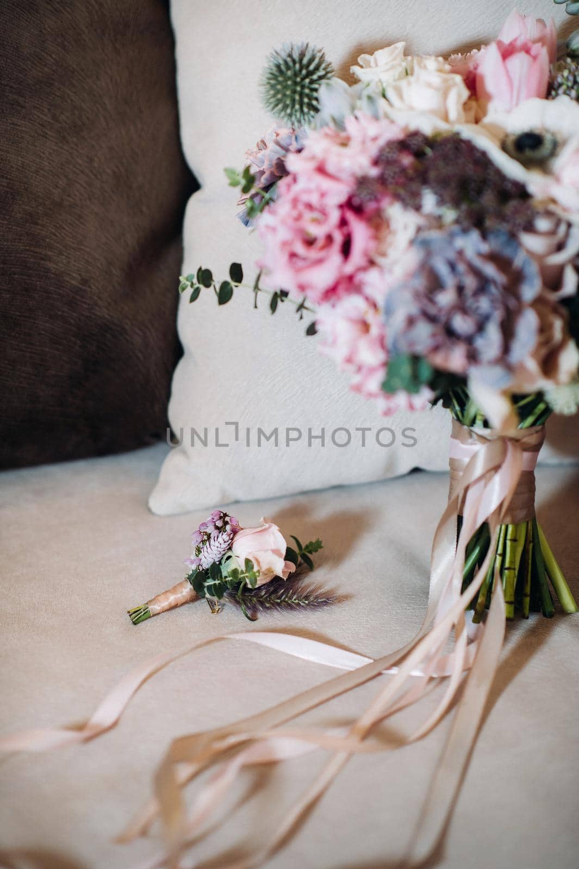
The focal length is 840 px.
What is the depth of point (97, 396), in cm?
69.8
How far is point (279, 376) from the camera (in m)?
0.632
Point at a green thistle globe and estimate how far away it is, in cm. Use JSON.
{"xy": [294, 83], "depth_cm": 49.6}
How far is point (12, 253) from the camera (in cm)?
62.8
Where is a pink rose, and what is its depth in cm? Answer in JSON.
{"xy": [314, 237], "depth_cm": 42.9}
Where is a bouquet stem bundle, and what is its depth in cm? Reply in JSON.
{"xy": [514, 538], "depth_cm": 51.4}
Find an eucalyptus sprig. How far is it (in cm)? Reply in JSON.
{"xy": [238, 282], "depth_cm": 55.8}
